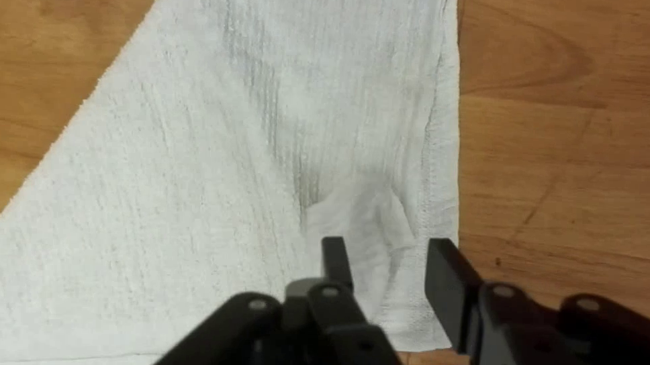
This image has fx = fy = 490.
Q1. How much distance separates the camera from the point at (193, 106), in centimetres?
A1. 29.3 cm

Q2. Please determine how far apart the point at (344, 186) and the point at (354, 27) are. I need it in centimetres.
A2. 9.0 cm

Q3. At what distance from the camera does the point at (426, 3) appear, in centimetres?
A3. 27.9 cm

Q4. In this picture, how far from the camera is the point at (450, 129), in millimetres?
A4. 280 mm

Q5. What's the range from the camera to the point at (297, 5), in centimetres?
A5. 28.6 cm

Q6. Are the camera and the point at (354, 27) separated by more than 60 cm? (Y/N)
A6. N

